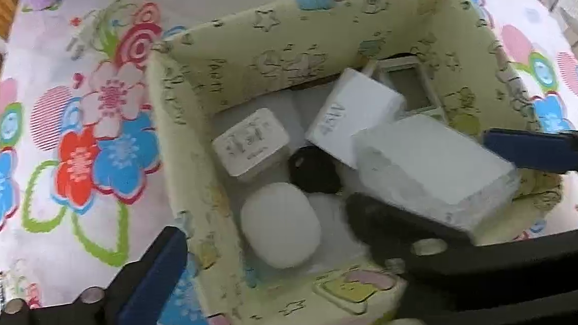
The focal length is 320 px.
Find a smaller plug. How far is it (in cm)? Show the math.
Location: (250, 144)
Edge pixels: (222, 166), (283, 125)
Size in the image = sqrt((283 - 222)**2 + (166 - 125)**2) = 73 px
True size ~ 4.2 cm
Depth = focal length * true size / size in the image = 320 * 4.2 / 73 = 18.4 cm
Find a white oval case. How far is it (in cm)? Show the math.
Location: (281, 226)
Edge pixels: (259, 188), (302, 264)
Size in the image = sqrt((302 - 259)**2 + (264 - 188)**2) = 87 px
True size ~ 5.4 cm
Depth = focal length * true size / size in the image = 320 * 5.4 / 87 = 19.9 cm
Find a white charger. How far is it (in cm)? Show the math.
Location: (353, 114)
Edge pixels: (332, 156), (379, 82)
Size in the image = sqrt((379 - 332)**2 + (156 - 82)**2) = 88 px
True size ~ 5.6 cm
Depth = focal length * true size / size in the image = 320 * 5.6 / 88 = 20.4 cm
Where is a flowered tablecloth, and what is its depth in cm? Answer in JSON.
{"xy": [97, 144], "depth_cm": 22.3}
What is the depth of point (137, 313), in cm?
7.0
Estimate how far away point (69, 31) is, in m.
0.254
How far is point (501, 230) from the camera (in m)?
0.127
